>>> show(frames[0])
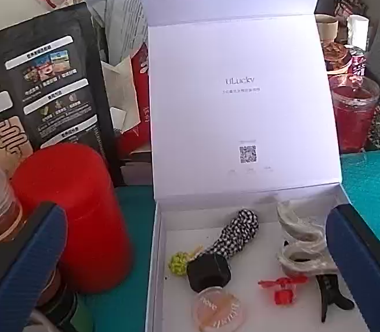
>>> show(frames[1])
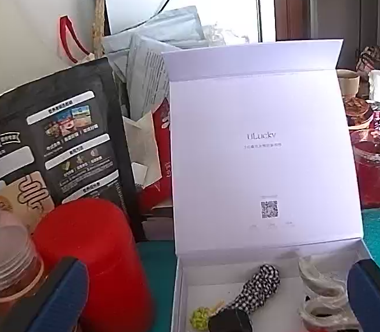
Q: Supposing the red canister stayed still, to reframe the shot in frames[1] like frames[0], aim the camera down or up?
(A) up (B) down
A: B
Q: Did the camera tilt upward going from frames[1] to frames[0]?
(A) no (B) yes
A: A
